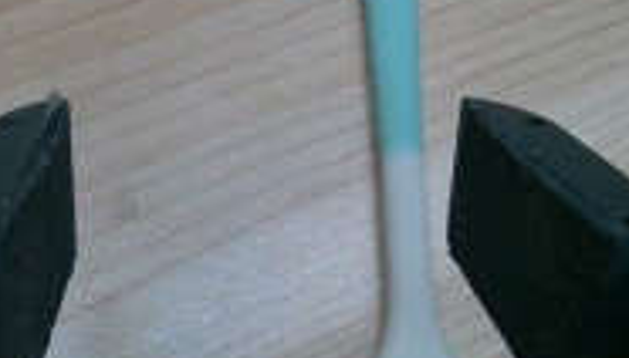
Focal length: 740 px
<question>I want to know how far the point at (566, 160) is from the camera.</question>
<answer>Around 0.088 m</answer>
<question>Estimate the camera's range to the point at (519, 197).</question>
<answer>Around 0.090 m</answer>
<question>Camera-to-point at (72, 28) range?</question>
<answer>Around 0.167 m</answer>
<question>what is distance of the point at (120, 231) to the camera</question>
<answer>Around 0.150 m</answer>
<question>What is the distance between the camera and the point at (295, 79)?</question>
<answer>Around 0.171 m</answer>
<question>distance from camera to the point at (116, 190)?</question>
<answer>Around 0.153 m</answer>
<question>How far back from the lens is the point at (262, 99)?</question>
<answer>Around 0.168 m</answer>
